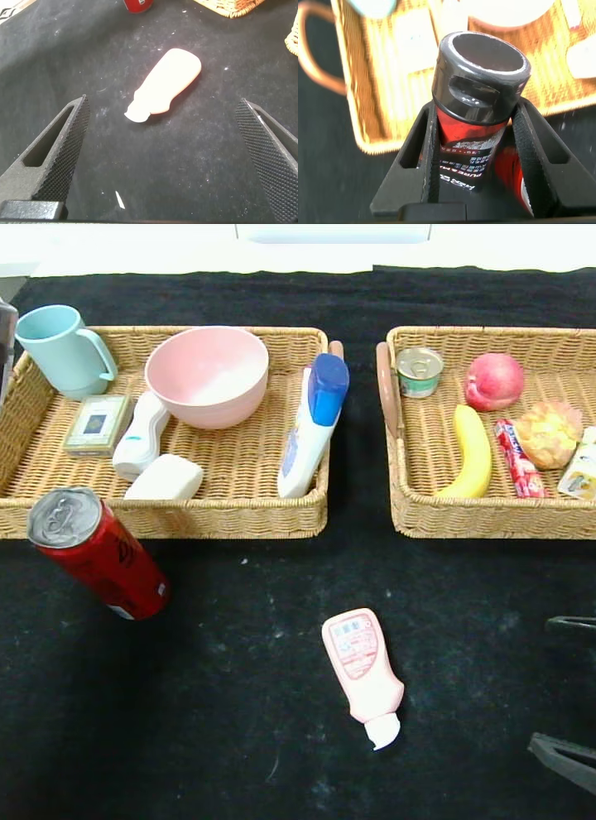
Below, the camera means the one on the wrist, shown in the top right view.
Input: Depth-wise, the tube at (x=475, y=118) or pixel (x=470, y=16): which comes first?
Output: the tube at (x=475, y=118)
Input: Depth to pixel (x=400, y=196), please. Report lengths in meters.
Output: about 0.071 meters
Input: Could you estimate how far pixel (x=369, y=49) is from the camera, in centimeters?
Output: about 34.9 centimeters
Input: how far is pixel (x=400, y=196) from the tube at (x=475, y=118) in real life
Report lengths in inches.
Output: about 1.9 inches
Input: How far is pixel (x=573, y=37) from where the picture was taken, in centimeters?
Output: about 33.3 centimeters
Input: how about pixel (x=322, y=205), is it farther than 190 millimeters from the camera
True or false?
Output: true
